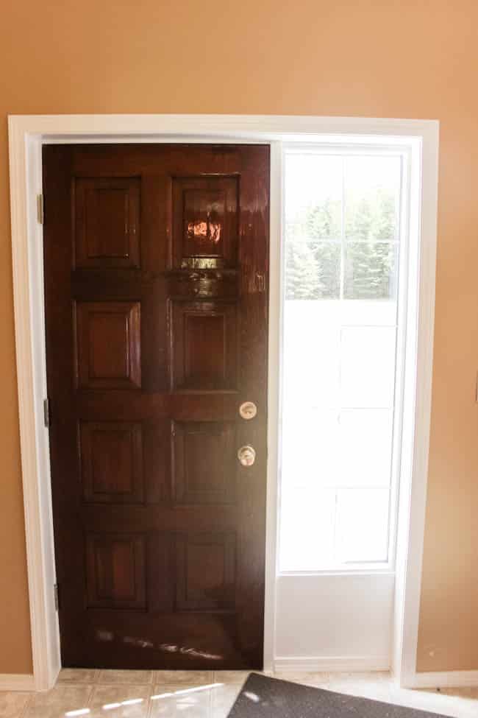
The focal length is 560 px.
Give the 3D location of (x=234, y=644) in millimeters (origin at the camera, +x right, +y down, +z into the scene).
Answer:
(-17, 1194, 2344)

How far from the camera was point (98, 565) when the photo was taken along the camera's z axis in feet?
7.59

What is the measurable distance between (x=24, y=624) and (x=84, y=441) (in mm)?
758

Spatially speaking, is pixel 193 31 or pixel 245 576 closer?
pixel 193 31

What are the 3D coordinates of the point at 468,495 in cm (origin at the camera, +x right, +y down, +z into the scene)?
(90, 54, 221)

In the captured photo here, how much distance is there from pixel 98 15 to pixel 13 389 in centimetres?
137

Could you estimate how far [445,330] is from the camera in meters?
2.12

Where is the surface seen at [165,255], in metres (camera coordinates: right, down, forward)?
(-0.28, -0.39, 2.14)

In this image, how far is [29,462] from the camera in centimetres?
213

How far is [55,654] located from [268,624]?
88 cm

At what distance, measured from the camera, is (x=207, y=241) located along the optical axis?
2.15m

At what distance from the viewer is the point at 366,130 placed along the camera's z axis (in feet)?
6.59

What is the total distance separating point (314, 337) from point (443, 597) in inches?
45.6

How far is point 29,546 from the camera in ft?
7.12

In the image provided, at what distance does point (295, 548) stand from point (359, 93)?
1788mm

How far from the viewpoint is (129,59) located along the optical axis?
77.4 inches

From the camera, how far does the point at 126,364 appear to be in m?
2.19

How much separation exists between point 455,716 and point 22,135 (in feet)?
8.74

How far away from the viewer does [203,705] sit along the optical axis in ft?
7.09
